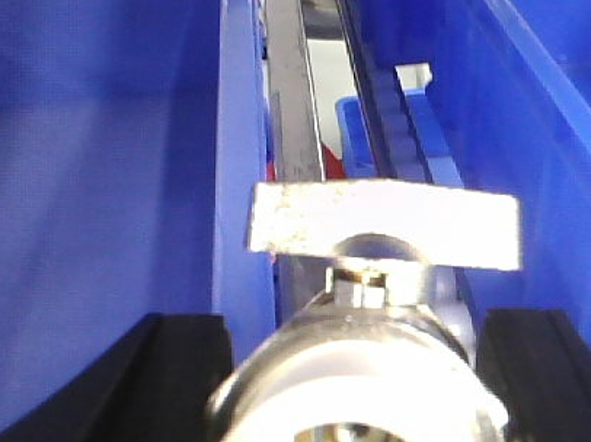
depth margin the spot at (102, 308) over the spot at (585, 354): 14.3 inches
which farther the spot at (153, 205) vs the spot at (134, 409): the spot at (153, 205)
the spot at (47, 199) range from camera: 21.3 inches
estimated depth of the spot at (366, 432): 4.2 inches
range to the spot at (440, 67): 22.5 inches
